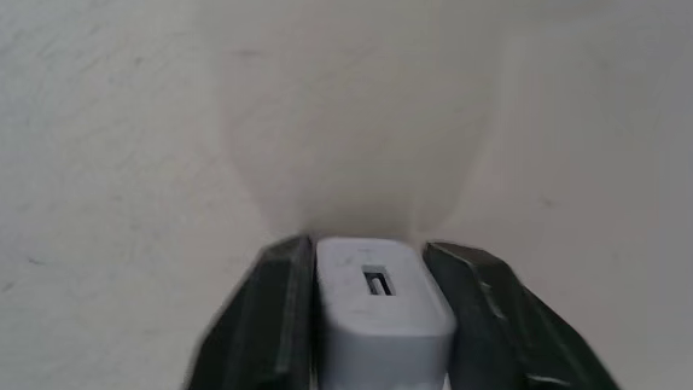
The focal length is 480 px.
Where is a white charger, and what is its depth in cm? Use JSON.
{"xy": [388, 329], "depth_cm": 7.6}
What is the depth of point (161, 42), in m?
0.089
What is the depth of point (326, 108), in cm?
9.8
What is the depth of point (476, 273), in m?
0.079
